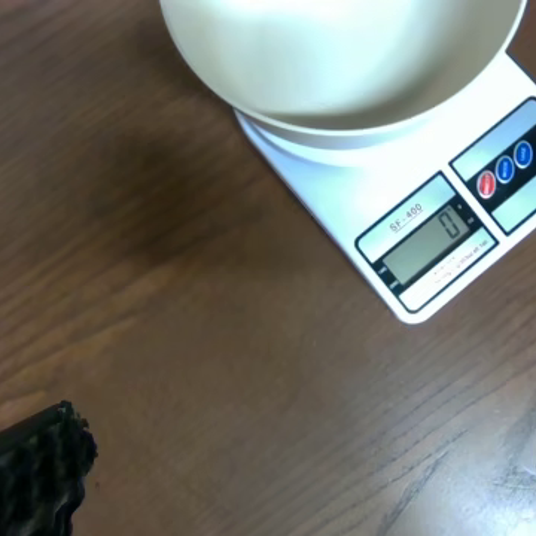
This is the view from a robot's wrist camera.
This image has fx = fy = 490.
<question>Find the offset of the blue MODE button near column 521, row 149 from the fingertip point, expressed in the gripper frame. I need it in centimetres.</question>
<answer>right: 12.1, up: 0.9, forward: 22.0</answer>
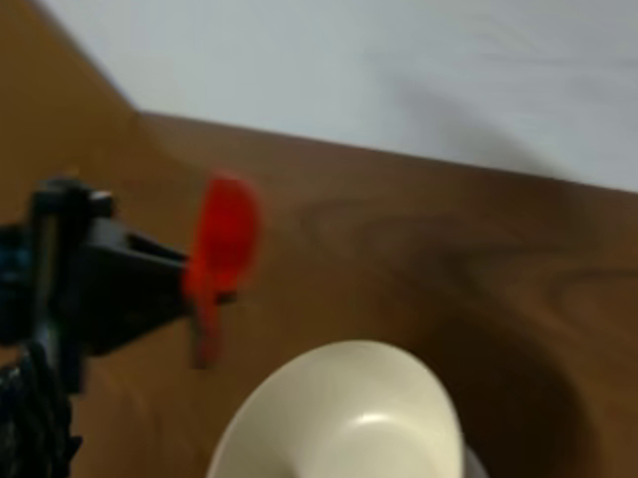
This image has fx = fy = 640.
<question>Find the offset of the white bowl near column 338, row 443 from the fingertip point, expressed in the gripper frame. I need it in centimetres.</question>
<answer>left: 1.5, down: 29.4, forward: 24.6</answer>
